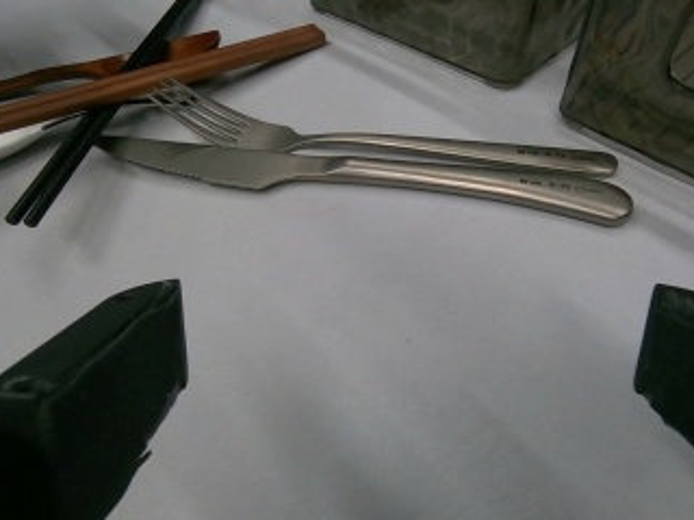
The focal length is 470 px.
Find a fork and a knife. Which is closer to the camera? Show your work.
Fork: at (226, 126), depth ≈ 21.5 cm
Knife: at (586, 200), depth ≈ 16.5 cm
Comparison: 16.5 < 21.5
Closer to the camera: knife
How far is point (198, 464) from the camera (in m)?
0.127
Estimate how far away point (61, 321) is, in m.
0.161
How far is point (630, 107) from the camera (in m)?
0.175
